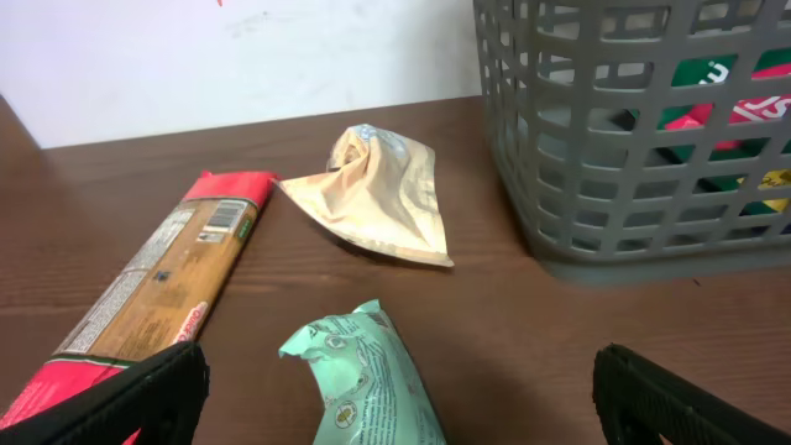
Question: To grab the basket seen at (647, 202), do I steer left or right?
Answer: Right

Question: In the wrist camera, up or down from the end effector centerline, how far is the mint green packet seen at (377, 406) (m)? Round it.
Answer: Down 0.10 m

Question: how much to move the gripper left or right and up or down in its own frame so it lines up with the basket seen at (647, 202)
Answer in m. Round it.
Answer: Right 0.15 m / down 0.02 m

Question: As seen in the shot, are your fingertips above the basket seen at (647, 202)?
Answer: No

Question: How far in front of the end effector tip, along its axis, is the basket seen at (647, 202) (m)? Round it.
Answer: 0.15 m

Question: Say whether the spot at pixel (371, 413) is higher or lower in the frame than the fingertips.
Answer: Lower

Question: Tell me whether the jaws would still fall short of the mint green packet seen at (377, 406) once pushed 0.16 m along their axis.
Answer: No

